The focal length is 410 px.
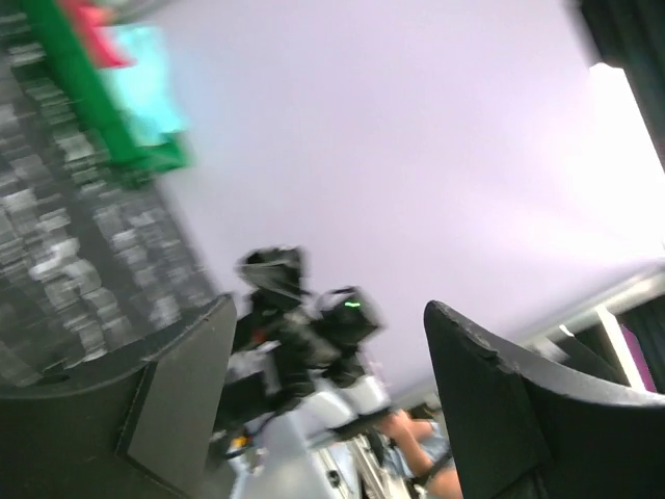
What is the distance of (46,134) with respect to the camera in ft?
1.74

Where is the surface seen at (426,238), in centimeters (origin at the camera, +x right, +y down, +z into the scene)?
(20.2, -3.2, 88.7)

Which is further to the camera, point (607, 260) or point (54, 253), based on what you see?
point (607, 260)

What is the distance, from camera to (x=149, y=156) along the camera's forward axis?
70.4cm

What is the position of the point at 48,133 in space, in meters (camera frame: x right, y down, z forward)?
(-0.383, -0.160, 0.536)

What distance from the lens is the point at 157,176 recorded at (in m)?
0.86

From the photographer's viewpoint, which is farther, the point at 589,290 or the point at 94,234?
the point at 589,290

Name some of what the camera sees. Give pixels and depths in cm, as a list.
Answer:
- green tray (78, 83): 61.8 cm

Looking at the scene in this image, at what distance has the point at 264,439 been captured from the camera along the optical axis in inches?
27.64

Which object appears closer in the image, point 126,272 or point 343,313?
point 343,313

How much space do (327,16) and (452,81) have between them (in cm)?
30.0

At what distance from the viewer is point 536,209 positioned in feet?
2.83

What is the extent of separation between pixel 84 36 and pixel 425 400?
909 millimetres

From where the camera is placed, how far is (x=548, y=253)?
34.21 inches

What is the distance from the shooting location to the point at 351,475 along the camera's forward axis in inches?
44.89

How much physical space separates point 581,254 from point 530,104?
338 millimetres

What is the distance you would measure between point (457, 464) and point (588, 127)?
0.94m

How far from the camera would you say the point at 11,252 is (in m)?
0.38
